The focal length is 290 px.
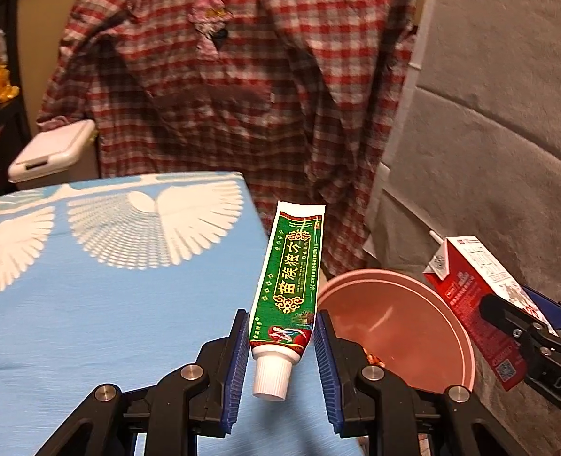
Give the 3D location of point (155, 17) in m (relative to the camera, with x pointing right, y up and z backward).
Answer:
(-0.281, 0.481, -0.480)

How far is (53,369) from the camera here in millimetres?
189

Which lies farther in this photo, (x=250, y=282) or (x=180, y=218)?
(x=180, y=218)

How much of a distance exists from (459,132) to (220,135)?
0.508m

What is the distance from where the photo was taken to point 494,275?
16.1 centimetres

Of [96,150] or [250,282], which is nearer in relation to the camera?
[250,282]

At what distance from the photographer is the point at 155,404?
0.061m

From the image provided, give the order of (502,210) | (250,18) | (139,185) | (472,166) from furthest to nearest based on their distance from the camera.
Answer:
(250,18) → (139,185) → (472,166) → (502,210)

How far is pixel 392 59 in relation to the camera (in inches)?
16.64

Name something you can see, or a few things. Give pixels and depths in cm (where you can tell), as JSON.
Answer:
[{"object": "green toothpaste tube", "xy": [289, 290], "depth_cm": 13.0}, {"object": "small straw", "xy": [435, 237], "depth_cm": 39.3}, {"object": "blue cloth", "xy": [72, 316], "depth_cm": 24.1}, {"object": "pink bin", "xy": [449, 318]}]

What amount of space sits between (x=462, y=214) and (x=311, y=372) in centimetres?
29.1

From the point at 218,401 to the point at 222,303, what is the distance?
0.719ft

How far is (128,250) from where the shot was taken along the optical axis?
325 mm

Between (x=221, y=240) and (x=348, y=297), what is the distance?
0.202m

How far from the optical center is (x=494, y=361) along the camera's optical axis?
135 millimetres

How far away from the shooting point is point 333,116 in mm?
487

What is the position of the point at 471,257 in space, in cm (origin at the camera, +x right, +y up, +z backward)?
(13.6, -1.9, -17.4)

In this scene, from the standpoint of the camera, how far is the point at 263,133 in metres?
0.600
